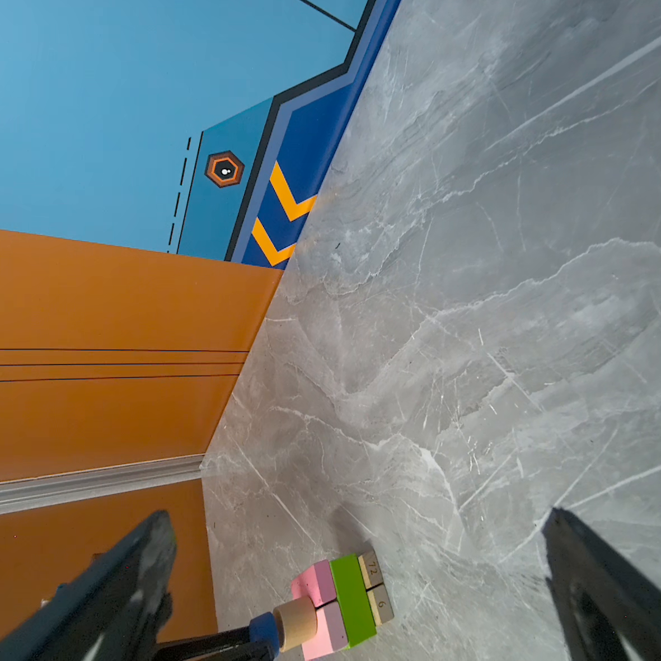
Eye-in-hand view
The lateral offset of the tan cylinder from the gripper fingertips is 2.0in to the left.
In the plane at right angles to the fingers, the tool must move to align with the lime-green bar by 0.1in to the left and 10.7in down.
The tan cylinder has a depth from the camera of 12.4in.
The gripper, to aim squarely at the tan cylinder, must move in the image down.
